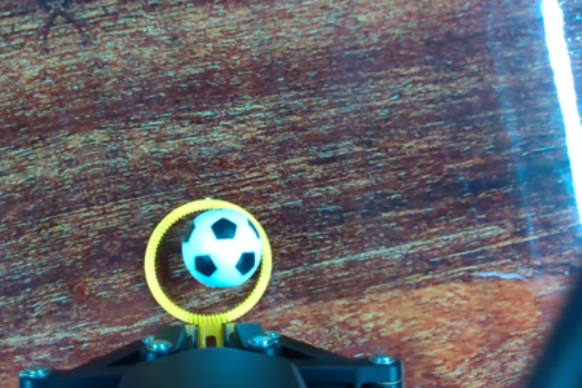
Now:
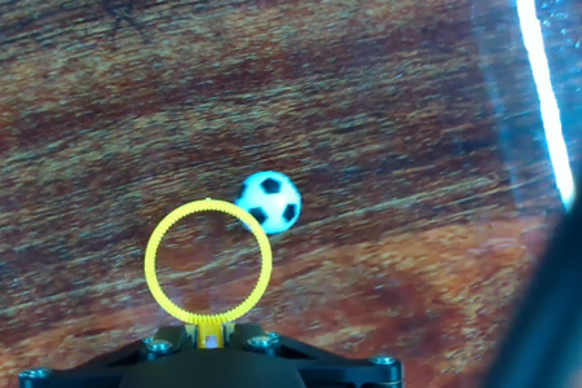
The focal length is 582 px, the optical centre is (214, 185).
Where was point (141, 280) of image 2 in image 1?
[65, 334]
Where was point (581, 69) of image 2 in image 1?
out of view
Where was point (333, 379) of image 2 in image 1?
on the gripper
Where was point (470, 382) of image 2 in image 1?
out of view
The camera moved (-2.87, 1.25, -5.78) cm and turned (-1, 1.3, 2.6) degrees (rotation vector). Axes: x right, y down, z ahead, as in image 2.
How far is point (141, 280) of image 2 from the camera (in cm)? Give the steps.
Same point in image 1: (65, 334)
Lens distortion: small
With the camera's turn undone = (65, 334) rotated by (1, -1.3, -2.6) degrees = (58, 331)
Shift in x = 58 − 141 = -83 px
Pixels from centre = 58 − 214 = -156 px
Depth = (focal length × move right − pixels from centre × move ahead) / shift = (582 × (-2.87) − (-156) × (-5.78)) / (-83) = (-1670.34 − 901.68) / (-83) = -2572.02 / (-83) = 31.0 cm
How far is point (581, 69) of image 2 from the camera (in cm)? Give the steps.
Same point in image 1: out of view, so can't triangulate
Depth by eye ≈ 33.4 cm
